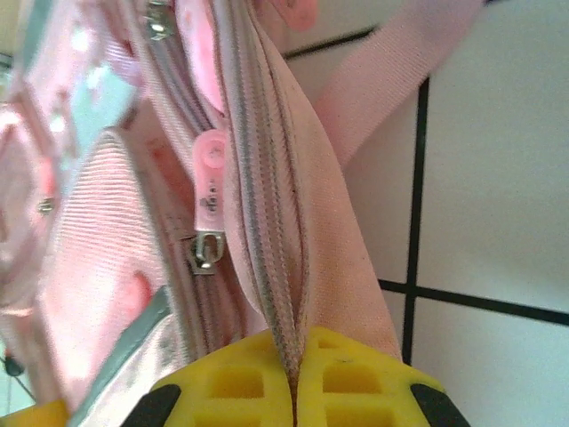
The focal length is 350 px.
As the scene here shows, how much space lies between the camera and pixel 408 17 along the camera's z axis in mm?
131

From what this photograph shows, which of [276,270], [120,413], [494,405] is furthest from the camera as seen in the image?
[120,413]

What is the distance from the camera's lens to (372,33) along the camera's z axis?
140mm

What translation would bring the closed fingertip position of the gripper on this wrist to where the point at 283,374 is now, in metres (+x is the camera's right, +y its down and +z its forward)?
(-0.002, -0.005, -0.027)

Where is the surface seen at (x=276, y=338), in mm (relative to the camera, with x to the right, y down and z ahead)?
(-2, 26, 74)

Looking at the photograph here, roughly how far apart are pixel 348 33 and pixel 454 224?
91mm

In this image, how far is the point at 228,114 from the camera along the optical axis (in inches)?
3.39

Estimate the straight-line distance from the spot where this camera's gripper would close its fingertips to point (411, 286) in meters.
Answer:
0.06

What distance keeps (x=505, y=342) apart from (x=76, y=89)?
242mm

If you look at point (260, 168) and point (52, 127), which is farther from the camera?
point (52, 127)

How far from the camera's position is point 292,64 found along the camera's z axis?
16.6 centimetres

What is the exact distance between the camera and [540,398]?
104mm

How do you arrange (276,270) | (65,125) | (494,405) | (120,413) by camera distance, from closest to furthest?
1. (276,270)
2. (494,405)
3. (120,413)
4. (65,125)

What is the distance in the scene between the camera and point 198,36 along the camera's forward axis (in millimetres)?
112

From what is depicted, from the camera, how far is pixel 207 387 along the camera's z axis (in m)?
0.06

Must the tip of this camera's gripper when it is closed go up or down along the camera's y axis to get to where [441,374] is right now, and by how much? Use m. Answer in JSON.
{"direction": "down", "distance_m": 0.020}

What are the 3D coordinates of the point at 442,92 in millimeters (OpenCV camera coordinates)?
(56, -44, 123)

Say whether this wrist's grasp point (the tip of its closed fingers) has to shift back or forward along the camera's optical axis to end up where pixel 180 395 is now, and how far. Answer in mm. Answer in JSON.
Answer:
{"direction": "back", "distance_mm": 32}

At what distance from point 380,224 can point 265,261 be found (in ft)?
0.24

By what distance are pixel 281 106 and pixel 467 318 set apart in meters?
0.09

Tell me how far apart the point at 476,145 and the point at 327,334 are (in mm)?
81

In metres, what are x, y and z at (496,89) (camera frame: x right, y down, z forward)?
(0.069, -0.041, 0.113)

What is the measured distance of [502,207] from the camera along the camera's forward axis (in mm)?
111

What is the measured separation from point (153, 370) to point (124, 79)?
13.0cm

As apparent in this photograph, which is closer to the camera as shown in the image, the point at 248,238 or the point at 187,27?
the point at 248,238

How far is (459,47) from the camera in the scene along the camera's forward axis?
120 mm

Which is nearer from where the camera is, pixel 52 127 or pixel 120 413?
pixel 120 413
